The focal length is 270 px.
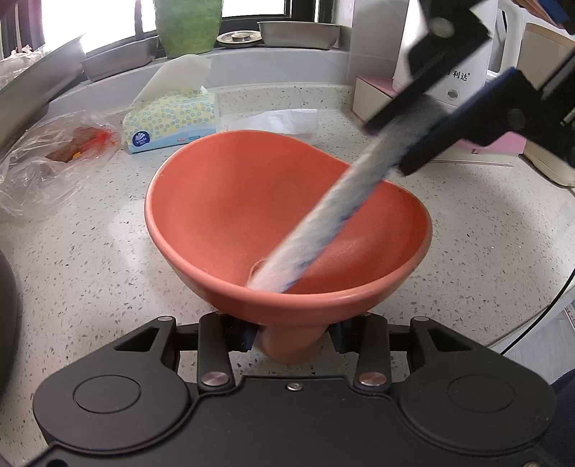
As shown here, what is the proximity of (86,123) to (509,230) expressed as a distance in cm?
61.5

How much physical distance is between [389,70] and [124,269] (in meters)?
0.469

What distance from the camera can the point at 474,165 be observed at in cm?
31.6

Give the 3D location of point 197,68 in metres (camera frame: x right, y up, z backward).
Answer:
(-0.119, 0.206, -0.264)

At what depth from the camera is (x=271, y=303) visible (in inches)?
2.72

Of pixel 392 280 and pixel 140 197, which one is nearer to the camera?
pixel 392 280

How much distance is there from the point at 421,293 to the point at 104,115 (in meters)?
0.509

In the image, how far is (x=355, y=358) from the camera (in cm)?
14.2

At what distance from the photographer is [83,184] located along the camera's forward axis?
0.252 metres

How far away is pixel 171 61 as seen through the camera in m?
0.242

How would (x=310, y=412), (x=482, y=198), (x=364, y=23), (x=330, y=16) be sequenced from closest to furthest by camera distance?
1. (x=310, y=412)
2. (x=482, y=198)
3. (x=364, y=23)
4. (x=330, y=16)

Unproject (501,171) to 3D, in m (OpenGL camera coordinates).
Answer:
(0.324, 0.102, -0.318)

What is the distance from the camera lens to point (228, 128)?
0.337 meters

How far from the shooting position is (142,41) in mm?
285

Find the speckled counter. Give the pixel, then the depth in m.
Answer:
(90, 259), 0.179 m

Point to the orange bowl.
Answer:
[251, 200]

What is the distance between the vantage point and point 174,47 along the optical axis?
318mm

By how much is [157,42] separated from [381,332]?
0.509 meters

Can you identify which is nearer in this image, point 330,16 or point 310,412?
point 310,412
